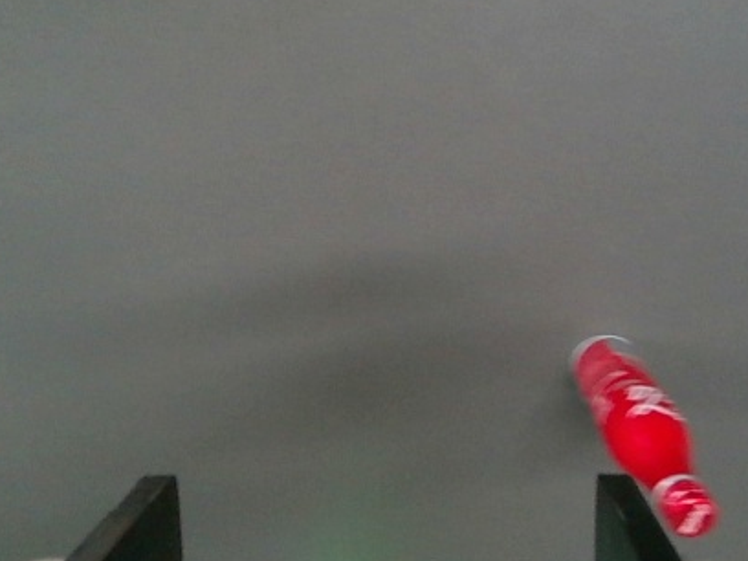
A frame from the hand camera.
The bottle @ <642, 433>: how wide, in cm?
5.0
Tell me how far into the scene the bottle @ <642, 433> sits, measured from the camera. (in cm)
42.8
